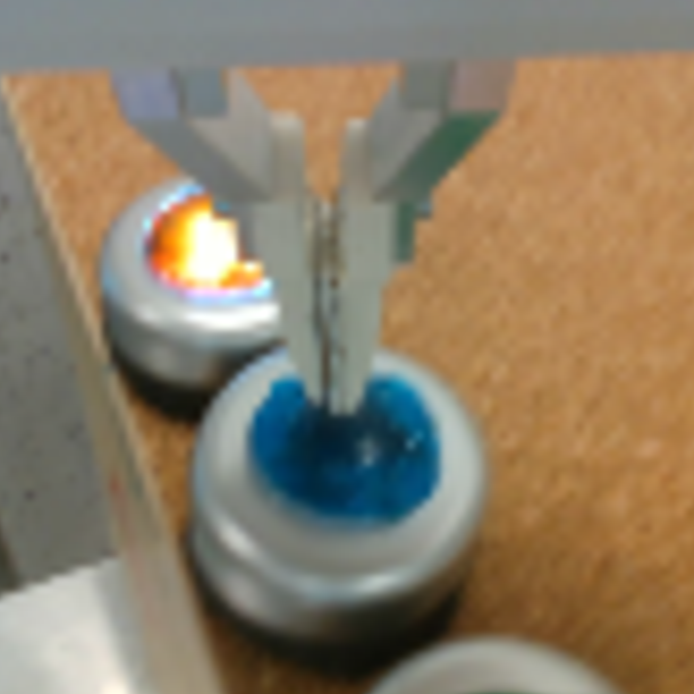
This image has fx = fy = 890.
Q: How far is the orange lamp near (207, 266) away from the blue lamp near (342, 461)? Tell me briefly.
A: I'd say 71 mm.
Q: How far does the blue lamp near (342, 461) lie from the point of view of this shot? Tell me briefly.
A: The camera is 182 mm from the blue lamp near (342, 461).
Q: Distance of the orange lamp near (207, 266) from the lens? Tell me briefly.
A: Somewhere near 226 mm.
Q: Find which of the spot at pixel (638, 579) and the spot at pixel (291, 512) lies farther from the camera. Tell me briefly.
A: Farther: the spot at pixel (638, 579)
